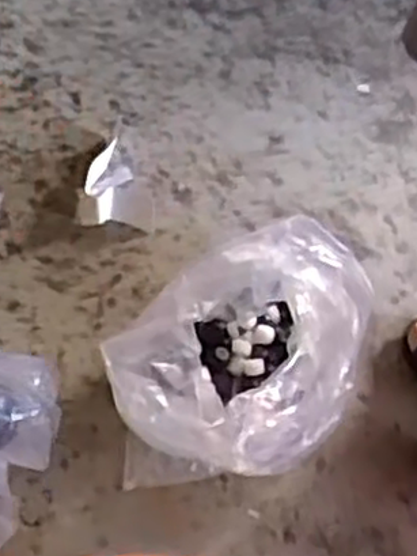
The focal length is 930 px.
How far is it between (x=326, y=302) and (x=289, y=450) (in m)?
0.15

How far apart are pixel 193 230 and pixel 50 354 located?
0.21 metres

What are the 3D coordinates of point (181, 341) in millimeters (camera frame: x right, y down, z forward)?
(-26, 62, 892)

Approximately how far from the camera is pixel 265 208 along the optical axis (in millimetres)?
1060

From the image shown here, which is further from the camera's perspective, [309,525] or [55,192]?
[55,192]

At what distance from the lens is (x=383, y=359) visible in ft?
3.12

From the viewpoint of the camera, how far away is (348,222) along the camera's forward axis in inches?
41.32

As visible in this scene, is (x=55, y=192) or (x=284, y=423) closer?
(x=284, y=423)

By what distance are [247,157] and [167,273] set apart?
19.1 cm

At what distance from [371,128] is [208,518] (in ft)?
1.74

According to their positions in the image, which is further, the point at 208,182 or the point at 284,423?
the point at 208,182

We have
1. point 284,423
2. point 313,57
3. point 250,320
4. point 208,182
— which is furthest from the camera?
point 313,57

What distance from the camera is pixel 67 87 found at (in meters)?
1.20

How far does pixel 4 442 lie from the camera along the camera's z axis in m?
0.33

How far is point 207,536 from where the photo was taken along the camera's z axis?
84.5 centimetres

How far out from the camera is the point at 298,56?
3.971 feet

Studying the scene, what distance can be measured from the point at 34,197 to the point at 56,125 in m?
0.11

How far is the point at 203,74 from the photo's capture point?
3.915 ft

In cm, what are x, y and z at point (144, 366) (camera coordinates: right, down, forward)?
(-5.9, 8.2, 85.7)

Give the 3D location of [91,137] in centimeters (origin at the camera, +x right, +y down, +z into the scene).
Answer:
(-13.9, -16.6, 113.2)

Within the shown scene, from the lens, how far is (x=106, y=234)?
1044mm

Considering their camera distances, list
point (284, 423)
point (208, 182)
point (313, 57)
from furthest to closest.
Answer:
point (313, 57), point (208, 182), point (284, 423)

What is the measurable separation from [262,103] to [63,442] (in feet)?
1.65
